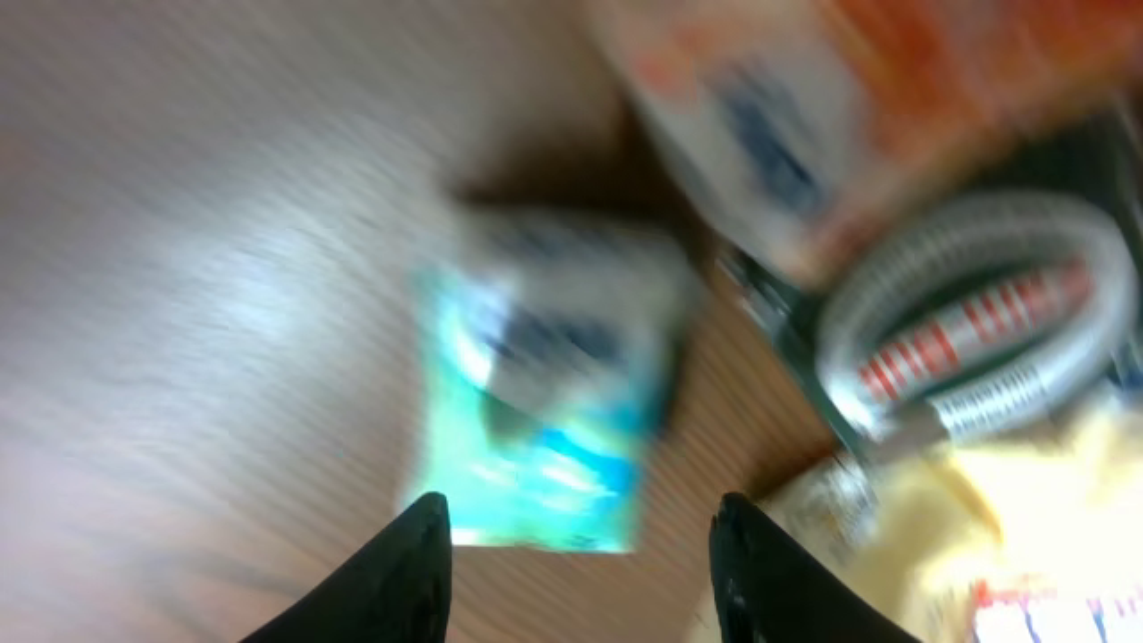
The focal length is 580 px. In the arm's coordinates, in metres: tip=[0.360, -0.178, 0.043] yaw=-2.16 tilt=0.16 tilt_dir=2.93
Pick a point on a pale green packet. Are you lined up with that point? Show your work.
Pale green packet: at (558, 302)
Going straight down, the gripper lands at: (563, 416)
Gap right in the picture ≈ -0.001 m
Gap up in the picture ≈ 0.019 m
Picture right, in the arm's axes = (cos(yaw), sin(yaw)) = (cos(-2.16), sin(-2.16)) = (-0.556, -0.831)
Picture up, in the arm's axes = (-sin(yaw), cos(yaw)) = (0.831, -0.556)
Move = gap right * picture right + gap up * picture up = -0.001 * (-0.556, -0.831) + 0.019 * (0.831, -0.556) = (0.016, -0.010) m
Target = tip + move = (0.360, -0.178) + (0.016, -0.010) = (0.376, -0.188) m
Distance to move = sqrt(0.016^2 + (-0.010)^2) = 0.019 m
Lined up (within 0.02 m)? 0.019 < 0.02, so yes
